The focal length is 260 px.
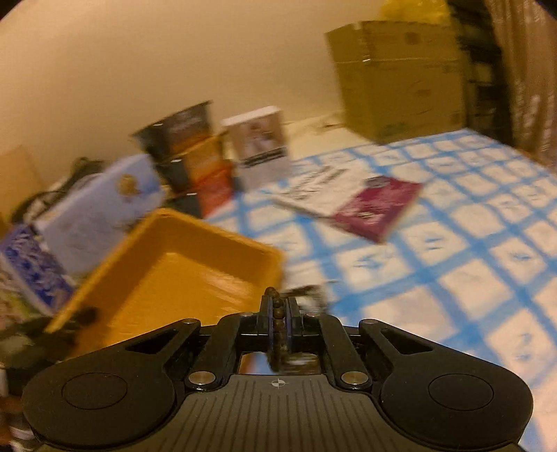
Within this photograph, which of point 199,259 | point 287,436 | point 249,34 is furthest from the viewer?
point 249,34

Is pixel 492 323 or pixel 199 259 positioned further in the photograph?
pixel 199 259

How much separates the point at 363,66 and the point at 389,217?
52.1 centimetres

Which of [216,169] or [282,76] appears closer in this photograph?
[216,169]

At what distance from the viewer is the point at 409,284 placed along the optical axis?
1.050 feet

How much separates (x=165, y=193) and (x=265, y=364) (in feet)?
1.47

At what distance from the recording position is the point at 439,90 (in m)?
0.64

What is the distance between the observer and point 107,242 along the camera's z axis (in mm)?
437

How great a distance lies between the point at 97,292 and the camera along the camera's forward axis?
287 mm

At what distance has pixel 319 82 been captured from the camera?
1.06 metres

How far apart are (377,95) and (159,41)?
96.8cm

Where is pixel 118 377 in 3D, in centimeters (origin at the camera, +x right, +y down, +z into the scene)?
(-4.0, 3.5, 5.0)

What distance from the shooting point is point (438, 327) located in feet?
0.84

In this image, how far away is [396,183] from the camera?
49.7cm

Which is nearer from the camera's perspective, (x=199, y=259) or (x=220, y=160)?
(x=199, y=259)

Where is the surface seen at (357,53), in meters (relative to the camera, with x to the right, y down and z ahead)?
(0.240, -0.563, 0.606)

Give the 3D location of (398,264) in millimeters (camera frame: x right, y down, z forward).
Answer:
(178, 35, 354)

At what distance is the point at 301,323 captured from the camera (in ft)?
0.32

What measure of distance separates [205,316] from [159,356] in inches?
12.02

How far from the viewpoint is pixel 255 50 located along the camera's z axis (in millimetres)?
940

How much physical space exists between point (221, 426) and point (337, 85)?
132.8cm

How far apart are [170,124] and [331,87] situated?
0.91 meters

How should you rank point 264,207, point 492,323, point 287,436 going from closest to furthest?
point 287,436 < point 492,323 < point 264,207
